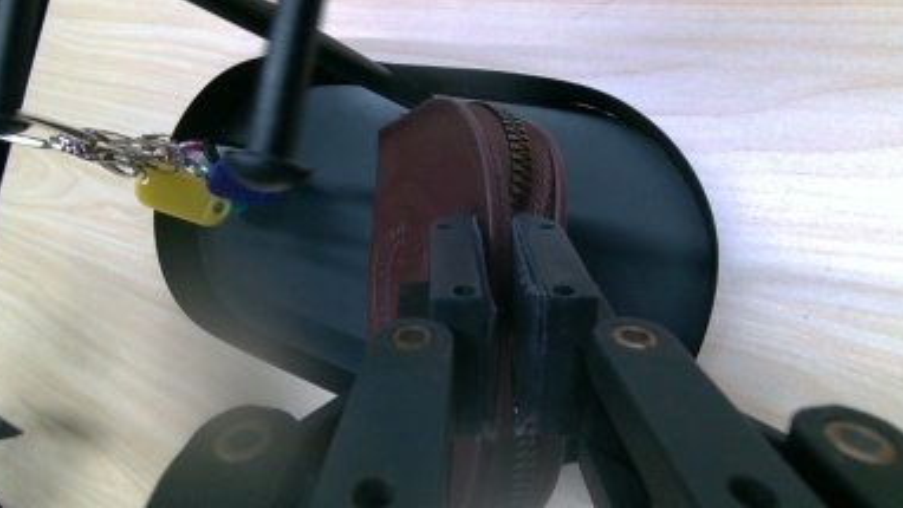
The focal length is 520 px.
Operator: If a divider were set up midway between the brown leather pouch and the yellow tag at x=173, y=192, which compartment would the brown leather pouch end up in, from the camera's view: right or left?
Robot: right
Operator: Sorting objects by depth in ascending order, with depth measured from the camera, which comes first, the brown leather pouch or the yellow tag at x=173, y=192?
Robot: the brown leather pouch
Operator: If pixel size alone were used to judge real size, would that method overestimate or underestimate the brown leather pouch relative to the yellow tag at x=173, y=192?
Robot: overestimate
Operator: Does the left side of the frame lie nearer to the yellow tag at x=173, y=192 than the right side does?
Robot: yes
